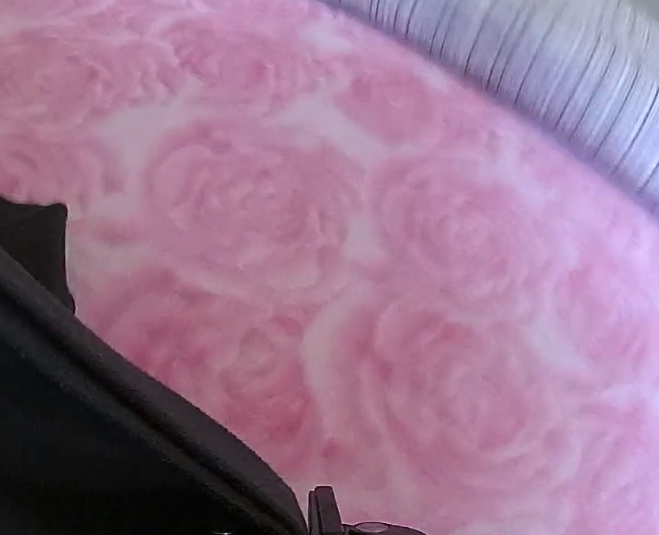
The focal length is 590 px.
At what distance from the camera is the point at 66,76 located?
310mm

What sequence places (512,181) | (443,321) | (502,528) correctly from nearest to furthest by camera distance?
1. (502,528)
2. (443,321)
3. (512,181)

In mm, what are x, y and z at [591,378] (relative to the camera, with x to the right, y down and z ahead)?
(137, 54, 282)

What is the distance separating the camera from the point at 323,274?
263 millimetres

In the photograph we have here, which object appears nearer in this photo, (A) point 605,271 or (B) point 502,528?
(B) point 502,528

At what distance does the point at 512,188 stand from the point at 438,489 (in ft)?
0.808

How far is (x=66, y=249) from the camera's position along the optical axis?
22.1 centimetres

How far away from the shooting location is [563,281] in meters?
0.334

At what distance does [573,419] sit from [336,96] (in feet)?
0.837

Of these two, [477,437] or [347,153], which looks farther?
[347,153]

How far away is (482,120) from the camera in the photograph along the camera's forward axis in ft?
1.487

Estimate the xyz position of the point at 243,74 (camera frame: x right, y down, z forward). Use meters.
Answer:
(-0.055, -0.128, 0.374)

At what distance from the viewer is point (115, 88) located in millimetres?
315

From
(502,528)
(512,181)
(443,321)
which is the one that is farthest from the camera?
(512,181)

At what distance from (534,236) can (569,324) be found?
0.232 feet

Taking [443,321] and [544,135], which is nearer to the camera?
[443,321]

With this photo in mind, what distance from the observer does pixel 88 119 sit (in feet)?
0.943

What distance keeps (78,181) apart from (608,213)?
0.375 m

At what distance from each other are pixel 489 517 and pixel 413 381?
0.209 ft

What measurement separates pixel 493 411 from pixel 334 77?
270mm

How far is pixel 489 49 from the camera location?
475mm

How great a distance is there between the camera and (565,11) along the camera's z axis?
0.463 metres

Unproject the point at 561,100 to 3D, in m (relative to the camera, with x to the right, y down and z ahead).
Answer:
(0.197, -0.149, 0.467)
